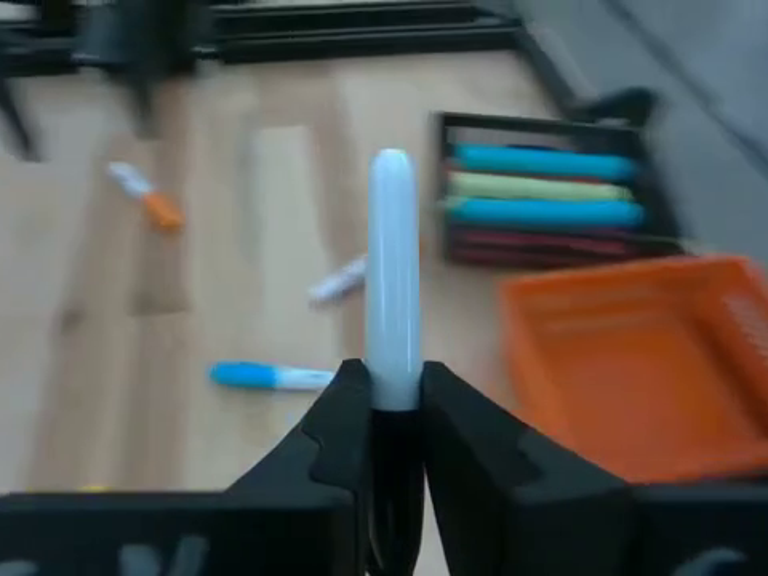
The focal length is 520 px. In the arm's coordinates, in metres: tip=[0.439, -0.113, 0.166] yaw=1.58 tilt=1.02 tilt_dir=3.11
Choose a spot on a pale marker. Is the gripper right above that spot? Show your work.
Pale marker: at (389, 274)
Going straight down, the gripper lands at: (394, 379)
Offset right in the image ~ -0.002 m
Offset up in the image ~ 0.013 m
Image right, in the arm's axes = (cos(yaw), sin(yaw)) = (cos(1.58), sin(1.58)) = (-0.009, 1.000)
Image up, in the arm's axes = (-sin(yaw), cos(yaw)) = (-1.000, -0.009)
Move = offset right * image right + offset up * image up = -0.002 * (-0.009, 1.000) + 0.013 * (-1.000, -0.009) = (-0.013, -0.002) m
Goal = tip + move = (0.439, -0.113) + (-0.013, -0.002) = (0.426, -0.115) m
Length of the move = sqrt((-0.013)**2 + (-0.002)**2) = 0.013 m
Lined up (within 0.02 m)? 0.013 < 0.02, so yes
